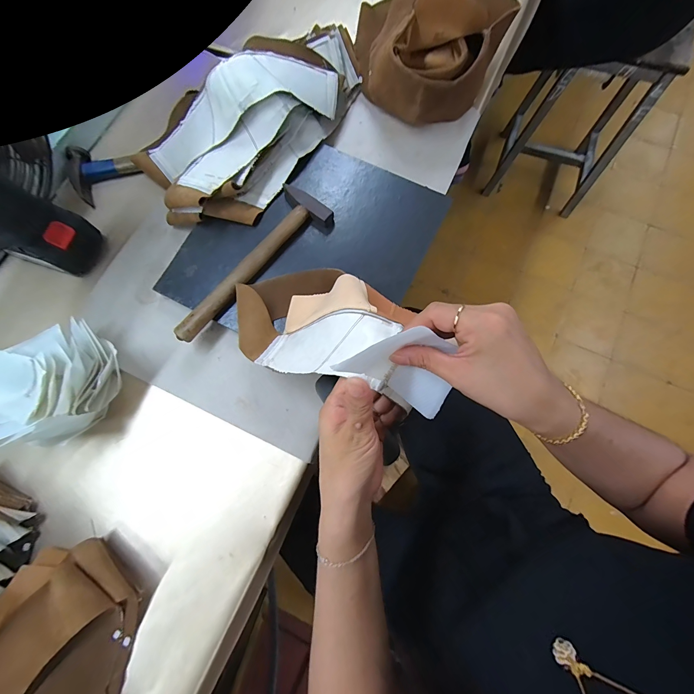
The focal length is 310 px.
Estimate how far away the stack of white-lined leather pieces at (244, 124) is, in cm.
42.9
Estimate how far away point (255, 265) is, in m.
0.405
